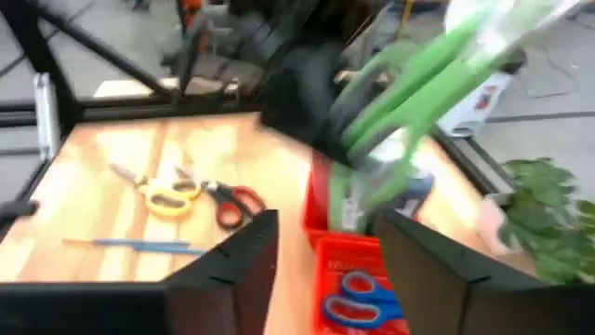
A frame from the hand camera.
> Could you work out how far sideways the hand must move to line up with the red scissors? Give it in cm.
10.1 left
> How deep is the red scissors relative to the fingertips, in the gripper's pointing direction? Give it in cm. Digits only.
31.3
